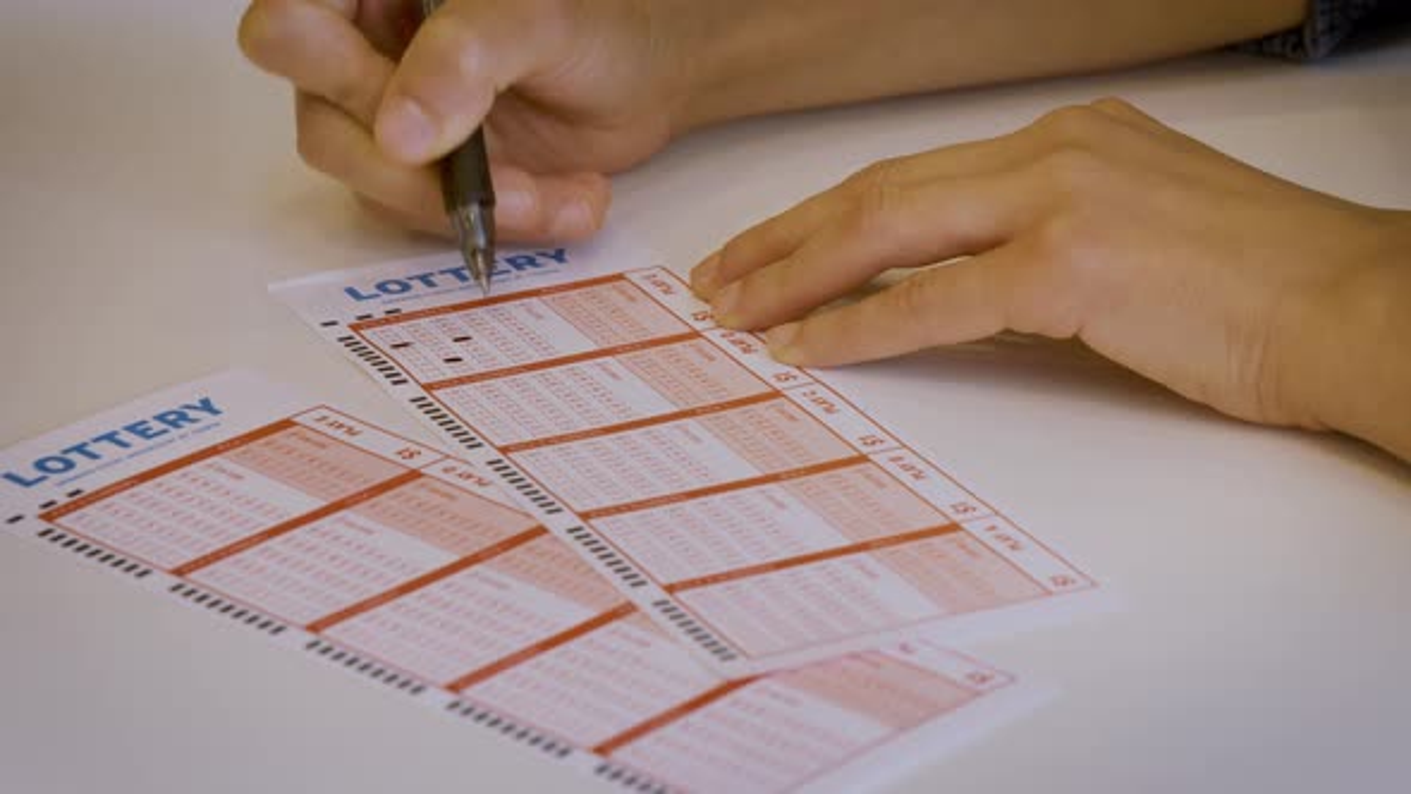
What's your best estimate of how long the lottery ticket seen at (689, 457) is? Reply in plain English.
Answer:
0.175 m end to end.
